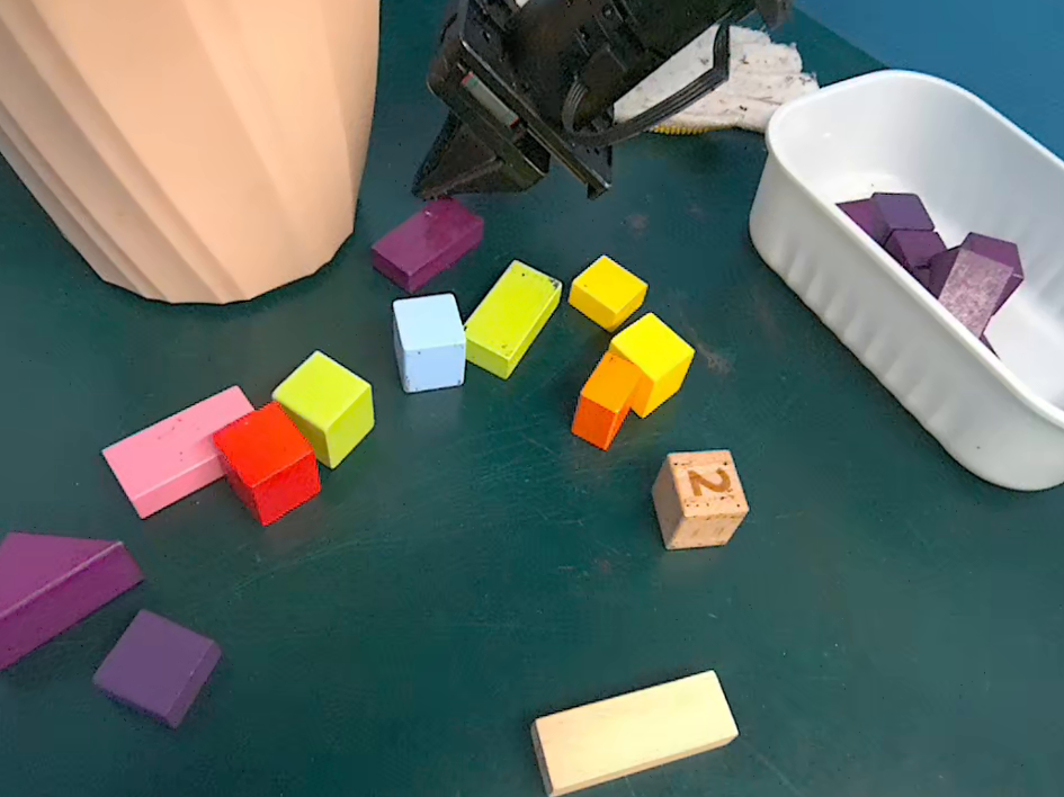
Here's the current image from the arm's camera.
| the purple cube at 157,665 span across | 3.4 cm |
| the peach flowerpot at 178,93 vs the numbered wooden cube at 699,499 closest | the peach flowerpot |
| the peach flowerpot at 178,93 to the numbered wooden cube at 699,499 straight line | 24.6 cm |
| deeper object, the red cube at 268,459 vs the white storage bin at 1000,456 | the white storage bin |
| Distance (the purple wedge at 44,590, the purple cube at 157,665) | 4.6 cm |
